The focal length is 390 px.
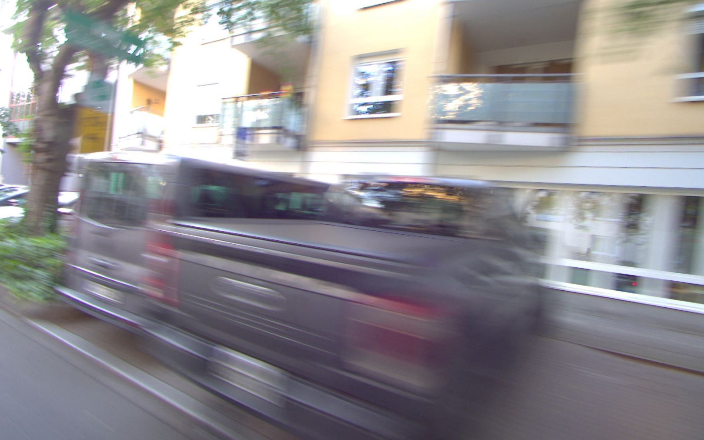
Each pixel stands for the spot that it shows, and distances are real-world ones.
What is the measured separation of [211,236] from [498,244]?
2254 mm

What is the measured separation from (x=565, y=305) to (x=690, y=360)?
2.45 meters

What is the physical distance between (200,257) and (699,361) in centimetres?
626

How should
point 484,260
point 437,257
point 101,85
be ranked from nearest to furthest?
1. point 437,257
2. point 484,260
3. point 101,85

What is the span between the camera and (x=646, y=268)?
6.99 metres

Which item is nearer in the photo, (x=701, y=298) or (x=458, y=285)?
(x=458, y=285)

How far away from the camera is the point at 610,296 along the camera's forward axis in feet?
23.2

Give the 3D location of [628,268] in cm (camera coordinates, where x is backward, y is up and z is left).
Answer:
(-715, -86, -506)

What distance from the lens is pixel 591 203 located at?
25.4 ft

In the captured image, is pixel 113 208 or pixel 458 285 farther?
pixel 113 208

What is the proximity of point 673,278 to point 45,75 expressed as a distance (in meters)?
11.2

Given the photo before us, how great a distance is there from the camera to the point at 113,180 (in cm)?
388

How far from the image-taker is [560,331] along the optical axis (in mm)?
5852

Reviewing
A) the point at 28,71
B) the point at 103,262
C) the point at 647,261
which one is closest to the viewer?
the point at 103,262

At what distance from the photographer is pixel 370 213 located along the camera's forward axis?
12.5 ft

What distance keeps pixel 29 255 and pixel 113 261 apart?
2.60 m

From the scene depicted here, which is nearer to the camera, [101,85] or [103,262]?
[103,262]

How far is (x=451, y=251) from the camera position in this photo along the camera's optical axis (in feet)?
7.98

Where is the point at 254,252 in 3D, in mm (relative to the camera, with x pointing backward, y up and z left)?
(-1949, -160, 485)

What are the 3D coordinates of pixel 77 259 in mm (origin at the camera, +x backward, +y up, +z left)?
(-4182, -410, 2934)

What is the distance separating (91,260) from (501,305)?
4.06 meters

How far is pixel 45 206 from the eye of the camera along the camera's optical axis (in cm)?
647

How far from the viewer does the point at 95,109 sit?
5.31m
